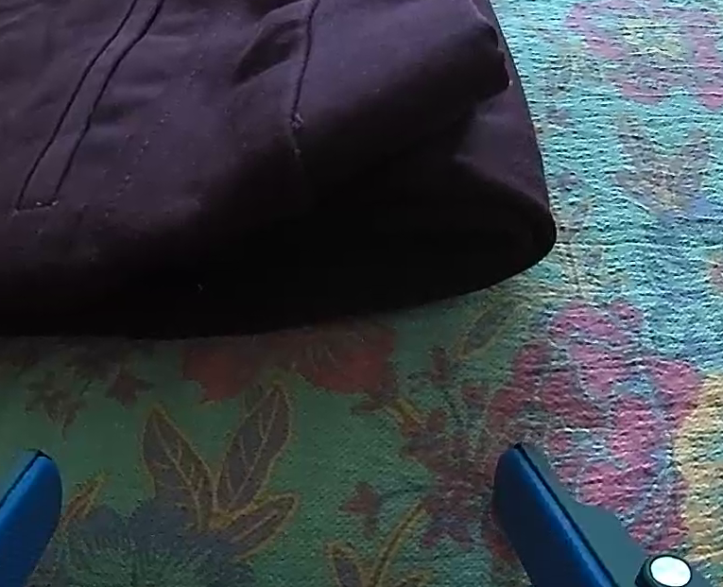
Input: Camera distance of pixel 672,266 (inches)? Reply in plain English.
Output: Pixel 672,266 sits 5.1 in from the camera.
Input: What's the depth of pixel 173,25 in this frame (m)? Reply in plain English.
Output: The z-distance from the camera to pixel 173,25 is 0.150 m.
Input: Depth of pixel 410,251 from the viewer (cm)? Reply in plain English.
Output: The range from the camera to pixel 410,251 is 13.1 cm.
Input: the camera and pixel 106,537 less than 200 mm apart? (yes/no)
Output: Yes.
